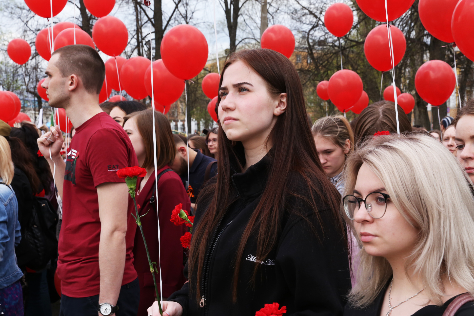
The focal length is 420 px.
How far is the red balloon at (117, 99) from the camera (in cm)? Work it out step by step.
Edge pixels: (108, 100), (125, 98)
Real size ~ 30.1 cm
Size in the image = sqrt((125 - 108)**2 + (100 - 98)**2) = 17 px
Depth = focal length * real size / size in the image = 420 * 30.1 / 17 = 743.6 cm
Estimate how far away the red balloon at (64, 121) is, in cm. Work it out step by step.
Edge pixels: (56, 108), (69, 131)
Real size ~ 41.1 cm
Size in the image = sqrt((69 - 56)**2 + (131 - 108)**2) = 26 px
Depth = focal length * real size / size in the image = 420 * 41.1 / 26 = 663.9 cm
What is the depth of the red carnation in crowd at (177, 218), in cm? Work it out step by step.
Edge pixels: (180, 203), (191, 226)
Real size ~ 13.3 cm
Size in the image = sqrt((191 - 180)**2 + (226 - 203)**2) = 25 px
Depth = focal length * real size / size in the image = 420 * 13.3 / 25 = 223.4 cm
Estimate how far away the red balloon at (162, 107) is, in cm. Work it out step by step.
Edge pixels: (154, 103), (170, 107)
Real size ~ 27.9 cm
Size in the image = sqrt((170 - 154)**2 + (107 - 103)**2) = 16 px
Depth = focal length * real size / size in the image = 420 * 27.9 / 16 = 732.4 cm
